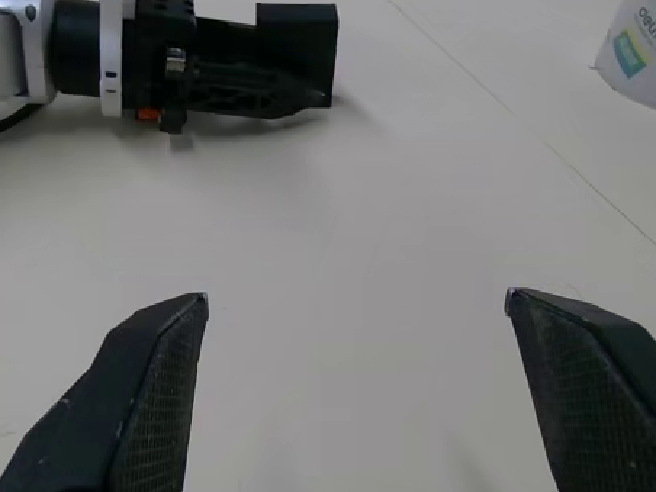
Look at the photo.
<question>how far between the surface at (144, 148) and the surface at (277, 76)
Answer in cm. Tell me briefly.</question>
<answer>Best guess: 8.2 cm.</answer>
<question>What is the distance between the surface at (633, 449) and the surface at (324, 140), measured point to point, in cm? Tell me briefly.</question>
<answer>Approximately 27.4 cm.</answer>
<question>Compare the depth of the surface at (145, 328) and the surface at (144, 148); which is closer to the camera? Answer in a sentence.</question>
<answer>That's the surface at (145, 328).</answer>
